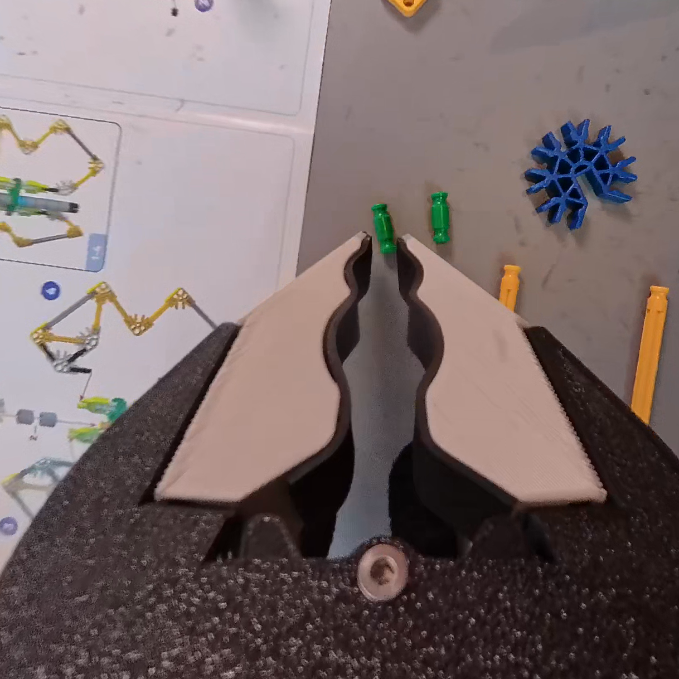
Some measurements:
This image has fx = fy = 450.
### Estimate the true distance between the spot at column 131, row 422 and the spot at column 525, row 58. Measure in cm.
Just about 16.6 centimetres.

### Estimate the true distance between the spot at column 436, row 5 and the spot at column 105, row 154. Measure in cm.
Just about 13.2 centimetres.

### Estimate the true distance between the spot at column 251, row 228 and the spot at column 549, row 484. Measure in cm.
Just about 13.4 centimetres.

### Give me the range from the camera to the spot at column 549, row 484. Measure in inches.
Somewhere near 2.6 inches.

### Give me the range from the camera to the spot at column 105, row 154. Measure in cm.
It's roughly 16.7 centimetres from the lens.

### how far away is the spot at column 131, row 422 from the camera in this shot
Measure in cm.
Roughly 8.1 centimetres.

